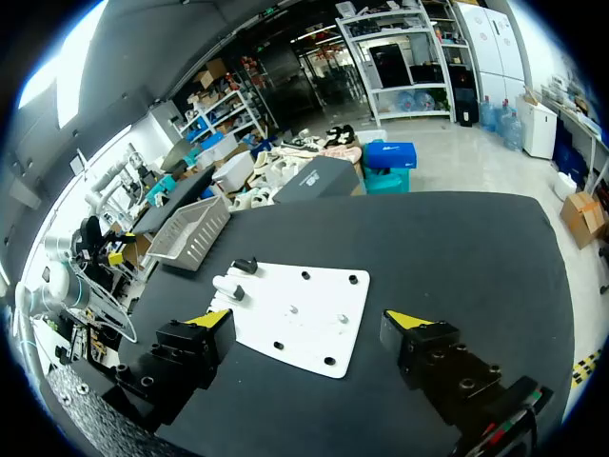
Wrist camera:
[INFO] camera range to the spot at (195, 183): 131.8 centimetres
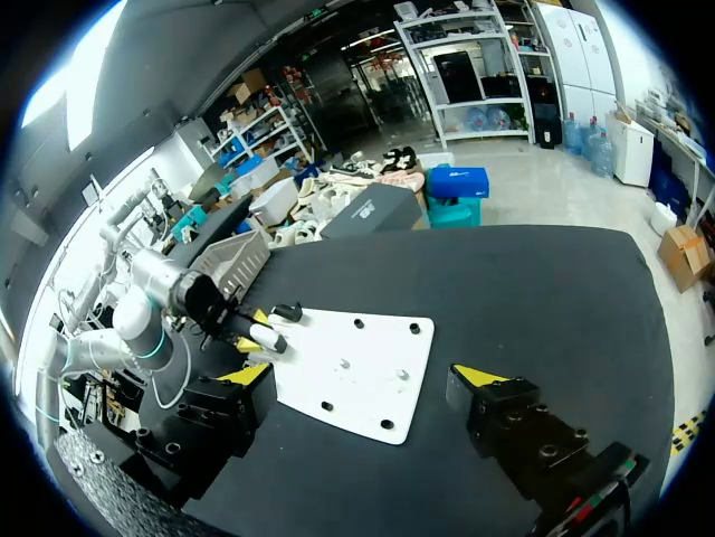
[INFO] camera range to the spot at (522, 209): 137.1 centimetres
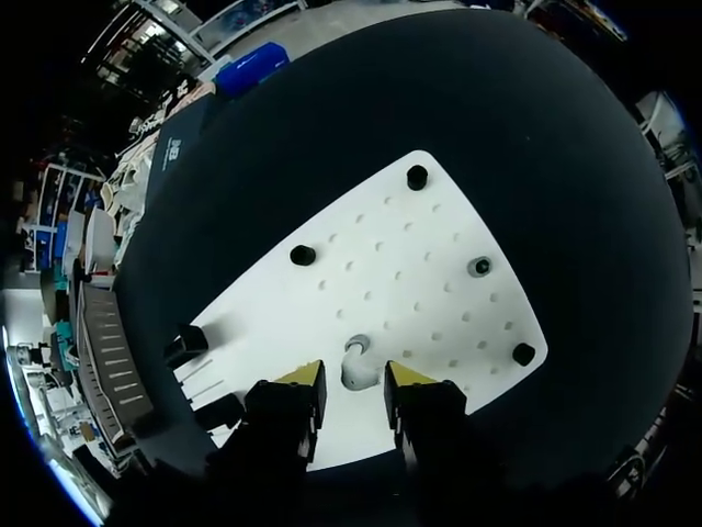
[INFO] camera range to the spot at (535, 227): 11.5 centimetres
